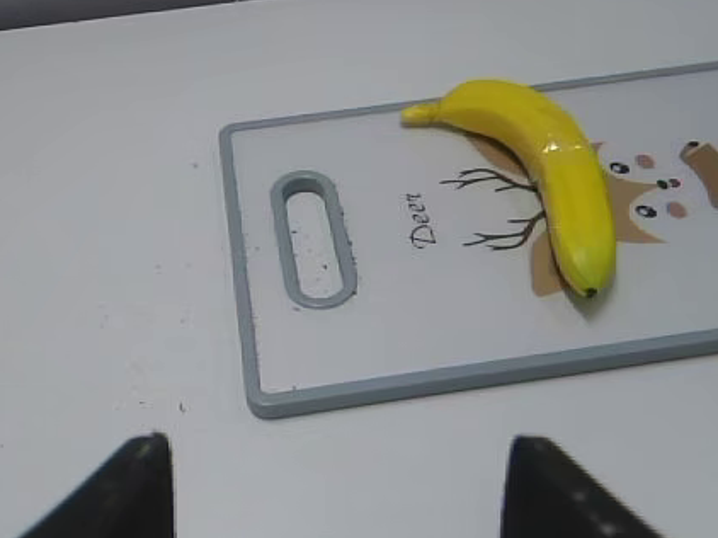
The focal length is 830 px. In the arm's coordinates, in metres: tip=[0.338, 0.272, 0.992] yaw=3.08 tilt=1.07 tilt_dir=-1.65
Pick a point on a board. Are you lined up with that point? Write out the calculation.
Board: at (370, 334)
Going straight down, the gripper lands: below the picture
Gap right in the picture ≈ 0.028 m
Gap up in the picture ≈ 0.210 m
Picture right, in the arm's axes = (cos(yaw), sin(yaw)) = (cos(3.08), sin(3.08)) = (-0.998, 0.062)
Picture up, in the arm's axes = (-sin(yaw), cos(yaw)) = (-0.062, -0.998)
Move = gap right × picture right + gap up × picture up = 0.028 × (-0.998, 0.062) + 0.210 × (-0.062, -0.998) = (-0.041, -0.208) m
Target = tip + move = (0.338, 0.272) + (-0.041, -0.208) = (0.297, 0.064) m
Distance to move = √((-0.041)² + (-0.208)²) = 0.212 m
Lined up (within 0.02 m)? 0.212 ≥ 0.02, so no
